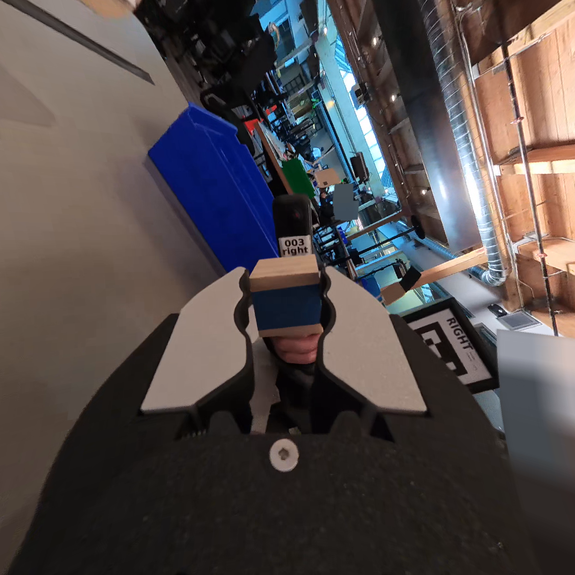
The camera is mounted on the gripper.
**Please compare point (448,36) and point (526,284) and say which is nearer to the camera.
A) point (448,36) B) point (526,284)**
A) point (448,36)

**How do point (362,11) and the wooden cube near (286,301) compare, which is closer to the camera?
A) point (362,11) B) the wooden cube near (286,301)**
B) the wooden cube near (286,301)

**At what distance from the camera does the blue bin near (214,190) appear?
A) 0.4 m B) 0.6 m**
A) 0.4 m

